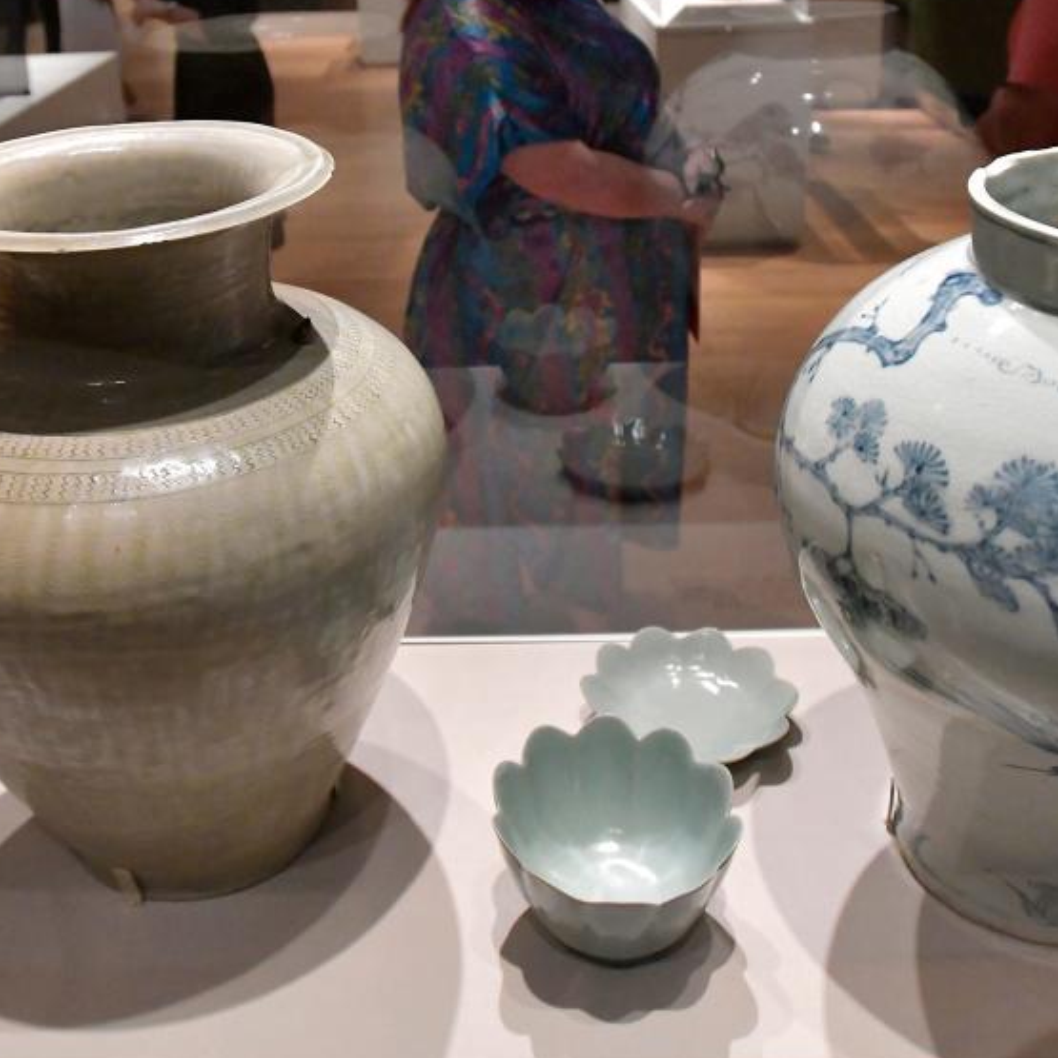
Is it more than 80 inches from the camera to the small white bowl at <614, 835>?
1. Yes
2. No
2
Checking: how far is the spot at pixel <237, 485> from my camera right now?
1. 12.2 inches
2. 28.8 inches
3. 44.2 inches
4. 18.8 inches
2
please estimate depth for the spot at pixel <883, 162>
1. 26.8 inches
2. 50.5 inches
2
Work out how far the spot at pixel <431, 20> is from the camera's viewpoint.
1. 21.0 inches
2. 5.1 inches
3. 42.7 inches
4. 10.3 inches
3
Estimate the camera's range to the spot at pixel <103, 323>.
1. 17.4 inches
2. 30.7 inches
2
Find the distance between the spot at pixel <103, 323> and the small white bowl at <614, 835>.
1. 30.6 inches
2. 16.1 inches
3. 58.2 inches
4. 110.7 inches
2
